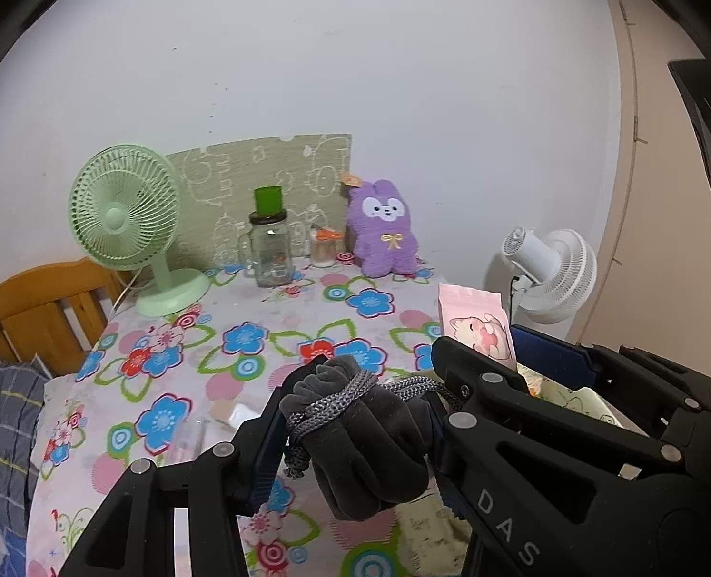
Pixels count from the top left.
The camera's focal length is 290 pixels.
> From the viewpoint of this shot, is the spot at pixel x=476, y=142 under 120 cm away? (yes/no)
Yes.
> From the viewpoint of this shot, is the floral table at x=256, y=338 under 58 cm away? (yes/no)
Yes.
> From the viewpoint of this shot, is the spot at pixel x=458, y=130 under 30 cm away? (yes/no)
No.
> From the viewpoint of this shot, is the spot at pixel x=357, y=223 under 110 cm away? (yes/no)
Yes.
> From the viewpoint of this shot, is the spot at pixel x=471, y=394 under 5 cm away? (yes/no)
No.
> From the viewpoint of this shot, is the spot at pixel x=457, y=395 under 20 cm away? (yes/no)
Yes.
> what is distance of the green fan at x=125, y=220 to the camera
Use cm. Number only.
33.0
